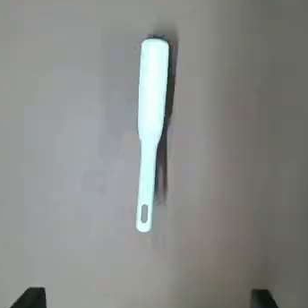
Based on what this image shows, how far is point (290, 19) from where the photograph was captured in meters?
0.520

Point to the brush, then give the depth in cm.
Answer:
[148,132], 52.1 cm

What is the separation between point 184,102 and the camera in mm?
555

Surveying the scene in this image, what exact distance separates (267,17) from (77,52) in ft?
0.953

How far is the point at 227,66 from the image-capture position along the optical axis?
540 mm

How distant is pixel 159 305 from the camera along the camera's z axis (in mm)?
638

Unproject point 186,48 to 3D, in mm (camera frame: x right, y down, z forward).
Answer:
(50, -158, 538)

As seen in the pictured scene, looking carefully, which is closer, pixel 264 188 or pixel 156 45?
pixel 156 45

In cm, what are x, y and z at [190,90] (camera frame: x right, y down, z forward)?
(5.7, -9.8, 55.1)

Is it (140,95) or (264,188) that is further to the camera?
(264,188)

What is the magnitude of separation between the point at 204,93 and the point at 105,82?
15.6 cm

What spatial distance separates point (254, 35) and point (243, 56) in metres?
0.034

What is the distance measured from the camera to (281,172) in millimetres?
570

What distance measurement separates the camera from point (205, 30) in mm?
531

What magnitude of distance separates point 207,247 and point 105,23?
0.404 metres

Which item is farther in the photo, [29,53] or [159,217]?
[159,217]

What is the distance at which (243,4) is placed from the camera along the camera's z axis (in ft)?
1.706

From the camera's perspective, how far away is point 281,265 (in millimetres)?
606
